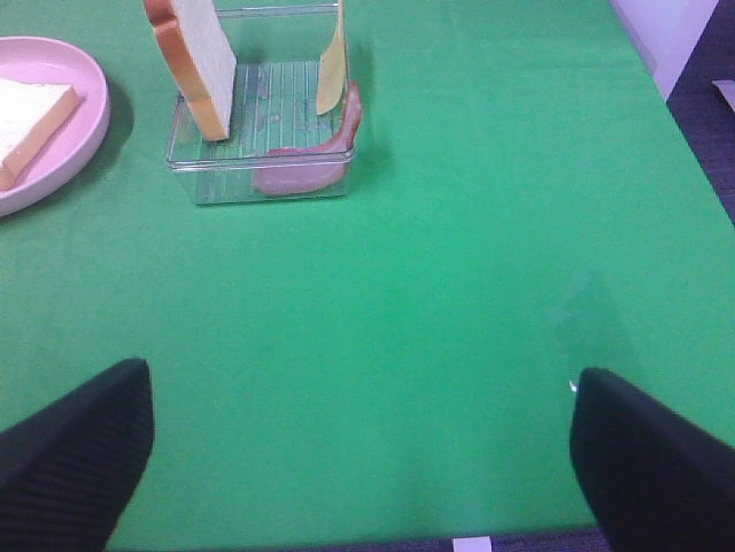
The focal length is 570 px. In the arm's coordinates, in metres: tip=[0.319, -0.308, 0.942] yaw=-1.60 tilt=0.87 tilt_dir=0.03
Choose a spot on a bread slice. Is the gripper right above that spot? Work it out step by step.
Bread slice: pixel (190, 35)
Where the gripper would land: (386, 508)
Offset right in the picture ≈ -0.133 m
Offset up in the picture ≈ 0.308 m
Picture right, in the arm's axes = (cos(yaw), sin(yaw)) = (cos(-1.60), sin(-1.60)) = (-0.029, -1.000)
Picture up, in the arm's axes = (-sin(yaw), cos(yaw)) = (1.000, -0.029)
Move = offset right × picture right + offset up × picture up = -0.133 × (-0.029, -1.000) + 0.308 × (1.000, -0.029) = (0.312, 0.124) m
Goal = tip + move = (0.319, -0.308) + (0.312, 0.124) = (0.631, -0.184) m
Distance to move = √(0.312² + 0.124²) = 0.336 m
Lined up (within 0.02 m)? 0.336 ≥ 0.02, so no
